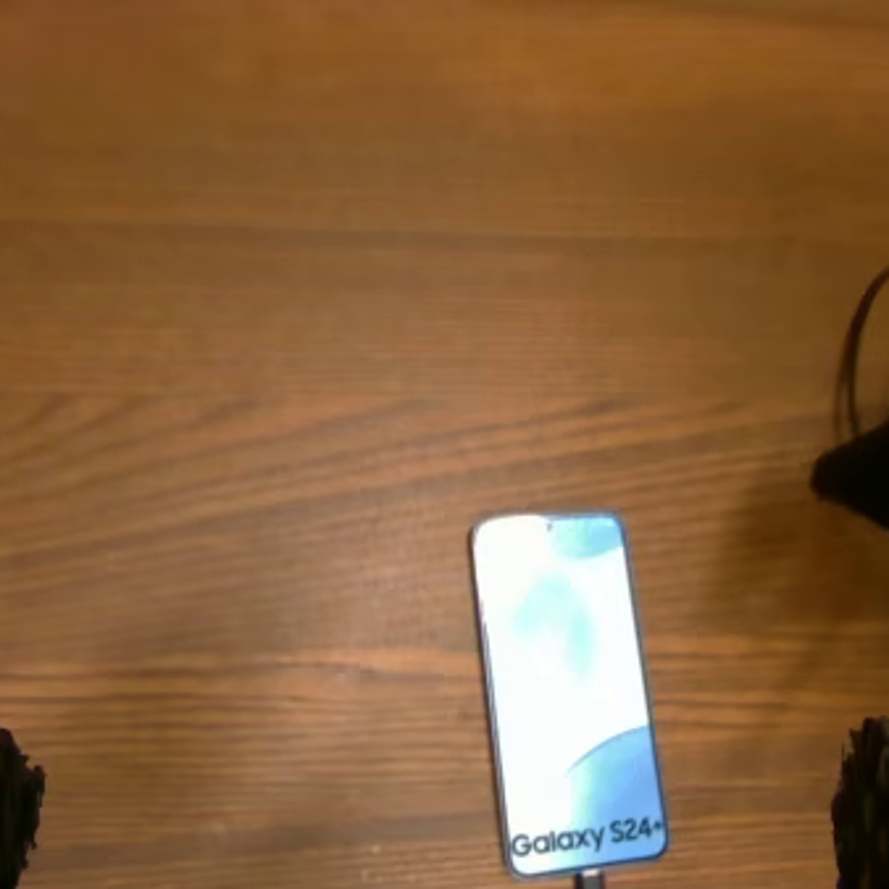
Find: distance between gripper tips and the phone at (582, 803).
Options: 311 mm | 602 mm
311 mm

